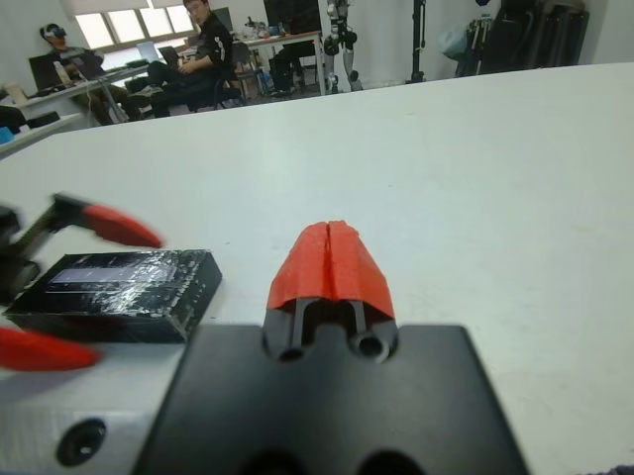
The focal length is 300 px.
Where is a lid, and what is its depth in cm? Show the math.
Pixel: (120, 287)
Edge pixels: (20, 296), (213, 296)
Span in pixels = 213 - 20 = 193 px
True span ≈ 11.1 cm
Distance from the camera = focal length * true span / span in pixels = 300 * 11.1 / 193 = 17.3 cm
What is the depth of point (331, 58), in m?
2.606
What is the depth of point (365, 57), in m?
2.845
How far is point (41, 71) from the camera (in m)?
2.198
